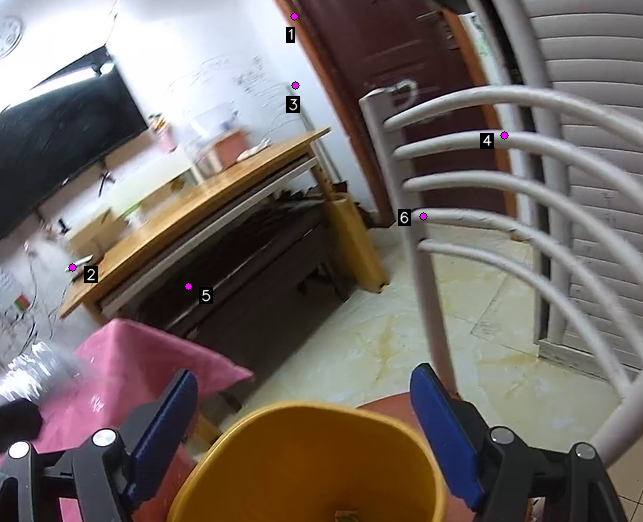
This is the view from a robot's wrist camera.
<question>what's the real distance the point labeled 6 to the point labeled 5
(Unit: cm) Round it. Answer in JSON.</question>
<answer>{"estimate_cm": 102}</answer>
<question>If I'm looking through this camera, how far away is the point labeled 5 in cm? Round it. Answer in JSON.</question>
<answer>{"estimate_cm": 115}</answer>
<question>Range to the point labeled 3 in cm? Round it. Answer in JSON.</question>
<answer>{"estimate_cm": 179}</answer>
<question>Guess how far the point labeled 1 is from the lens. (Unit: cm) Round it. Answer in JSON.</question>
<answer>{"estimate_cm": 140}</answer>
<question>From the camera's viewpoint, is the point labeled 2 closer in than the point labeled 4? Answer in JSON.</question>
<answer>{"estimate": false}</answer>
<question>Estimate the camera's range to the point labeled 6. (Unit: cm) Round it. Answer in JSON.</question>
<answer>{"estimate_cm": 33}</answer>
